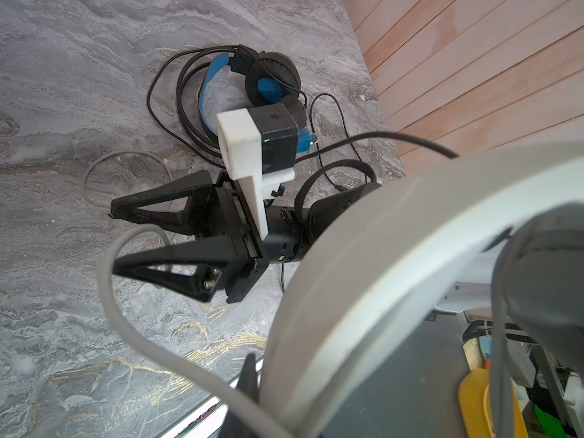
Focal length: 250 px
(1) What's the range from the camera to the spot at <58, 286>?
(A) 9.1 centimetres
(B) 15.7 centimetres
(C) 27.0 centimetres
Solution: C
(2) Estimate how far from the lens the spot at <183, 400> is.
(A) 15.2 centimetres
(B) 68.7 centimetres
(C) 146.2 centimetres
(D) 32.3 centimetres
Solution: D
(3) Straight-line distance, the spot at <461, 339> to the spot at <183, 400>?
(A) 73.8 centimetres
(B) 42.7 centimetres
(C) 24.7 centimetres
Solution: A
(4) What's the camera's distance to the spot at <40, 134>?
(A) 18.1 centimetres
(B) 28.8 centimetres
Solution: B
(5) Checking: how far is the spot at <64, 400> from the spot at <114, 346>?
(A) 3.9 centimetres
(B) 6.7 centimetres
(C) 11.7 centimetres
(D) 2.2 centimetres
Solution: B
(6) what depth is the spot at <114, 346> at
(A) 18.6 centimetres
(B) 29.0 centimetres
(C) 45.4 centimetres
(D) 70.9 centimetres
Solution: B
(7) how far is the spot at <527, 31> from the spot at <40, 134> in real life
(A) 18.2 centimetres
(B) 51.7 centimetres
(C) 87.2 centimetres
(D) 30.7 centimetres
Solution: C
